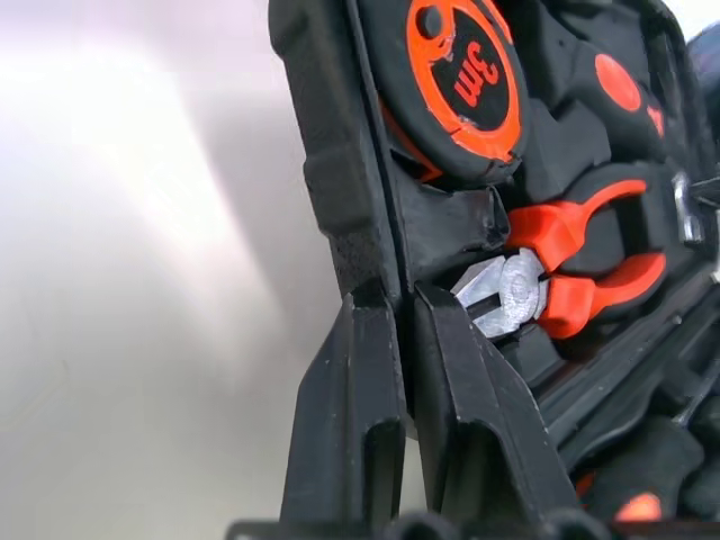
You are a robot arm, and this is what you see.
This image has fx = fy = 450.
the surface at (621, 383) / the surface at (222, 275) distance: 5.1in.
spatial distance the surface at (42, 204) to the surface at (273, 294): 2.8in.
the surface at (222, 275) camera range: 5.4in.
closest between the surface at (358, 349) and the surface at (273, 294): The surface at (358, 349).
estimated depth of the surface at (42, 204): 4.9in.
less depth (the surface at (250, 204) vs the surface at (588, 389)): The surface at (588, 389).
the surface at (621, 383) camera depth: 5.5in.
